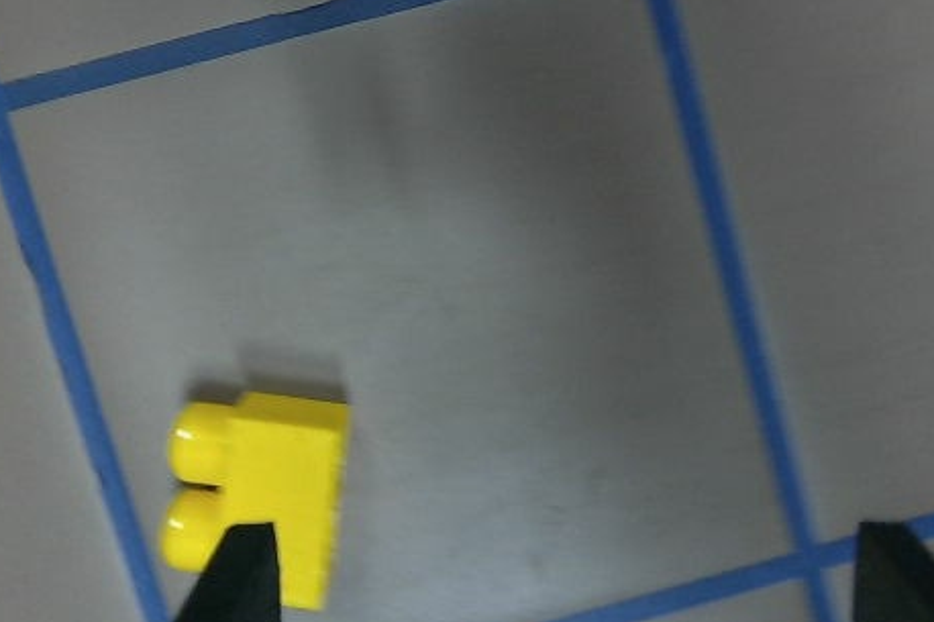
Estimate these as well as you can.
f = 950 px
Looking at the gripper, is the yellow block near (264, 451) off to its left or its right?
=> From what I can see, left.
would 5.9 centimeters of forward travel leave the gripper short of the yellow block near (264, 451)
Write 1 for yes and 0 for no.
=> 1
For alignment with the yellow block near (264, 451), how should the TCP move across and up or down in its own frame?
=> The gripper should go 9.1 centimeters left and 4.2 centimeters down.
